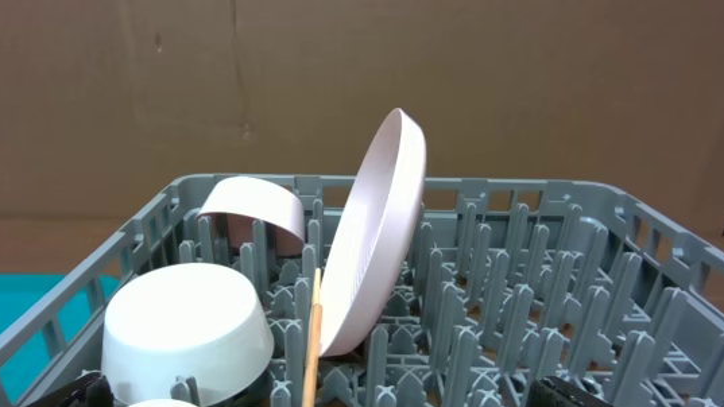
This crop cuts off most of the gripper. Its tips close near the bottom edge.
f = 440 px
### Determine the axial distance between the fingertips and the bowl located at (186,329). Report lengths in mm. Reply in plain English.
The fingertips would draw level with the bowl located at (186,329) after a forward move of 148 millimetres.

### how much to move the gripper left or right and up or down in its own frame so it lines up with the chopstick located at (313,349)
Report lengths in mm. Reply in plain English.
The alignment correction needed for the chopstick located at (313,349) in the gripper frame is 5 millimetres left and 112 millimetres down.

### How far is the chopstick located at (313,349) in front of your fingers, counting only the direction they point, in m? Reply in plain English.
The remaining forward travel before the fingers are even with the chopstick located at (313,349) is 0.159 metres.

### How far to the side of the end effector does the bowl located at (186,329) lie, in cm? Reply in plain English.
The horizontal offset in the image from the tool tip to the bowl located at (186,329) is 8.2 centimetres left.

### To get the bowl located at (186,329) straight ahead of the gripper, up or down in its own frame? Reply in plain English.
In the end effector's frame, pointing straight at the bowl located at (186,329) requires the gripper to move down.

